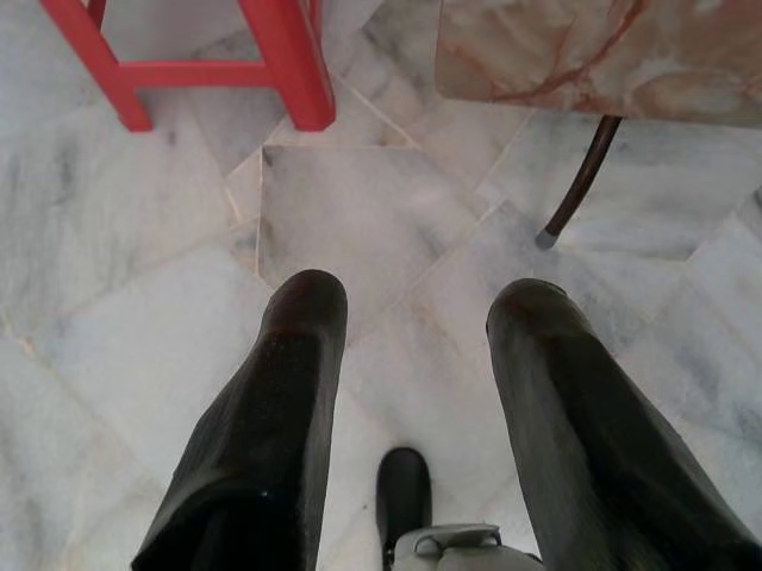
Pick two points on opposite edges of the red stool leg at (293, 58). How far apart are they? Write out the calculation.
True size ≈ 7.2 cm
Edge pixels: (269, 69), (319, 48)
Apparent size = √((319 − 269)² + (69 − 48)²) = 54 px
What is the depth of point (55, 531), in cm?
62.9
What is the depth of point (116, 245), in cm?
72.0
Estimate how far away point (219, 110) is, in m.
0.772
